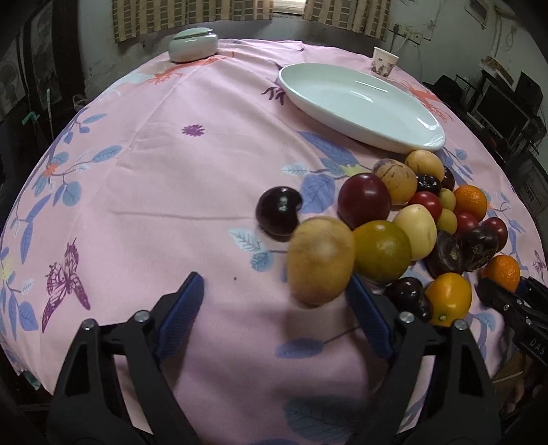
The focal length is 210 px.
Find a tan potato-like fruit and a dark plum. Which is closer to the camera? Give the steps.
Tan potato-like fruit: pixel (320, 260), depth ~ 8.9 cm
Dark plum: pixel (278, 211), depth ~ 12.7 cm
Comparison: 8.9 < 12.7
Answer: tan potato-like fruit
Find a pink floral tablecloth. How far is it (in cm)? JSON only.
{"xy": [171, 192], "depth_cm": 15.3}
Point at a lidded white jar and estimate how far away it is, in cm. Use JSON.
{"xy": [194, 45], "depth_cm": 36.2}
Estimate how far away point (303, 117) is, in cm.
23.3
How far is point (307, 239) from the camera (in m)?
0.095
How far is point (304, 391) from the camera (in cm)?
8.0
